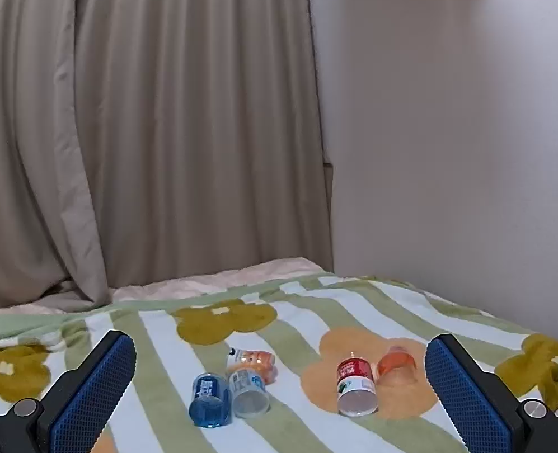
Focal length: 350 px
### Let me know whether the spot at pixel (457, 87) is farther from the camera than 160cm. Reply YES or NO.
NO

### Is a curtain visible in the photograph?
Yes, a curtain is visible in the photograph.

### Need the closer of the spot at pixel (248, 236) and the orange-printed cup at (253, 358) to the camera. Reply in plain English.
The orange-printed cup at (253, 358) is closer to the camera.

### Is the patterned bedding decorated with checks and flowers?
No, with stripes and flowers.

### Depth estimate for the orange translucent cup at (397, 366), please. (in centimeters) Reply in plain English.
Its depth is about 53.3cm.

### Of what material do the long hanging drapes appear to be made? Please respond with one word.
Fabric

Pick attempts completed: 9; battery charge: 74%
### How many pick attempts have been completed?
9 pick attempts

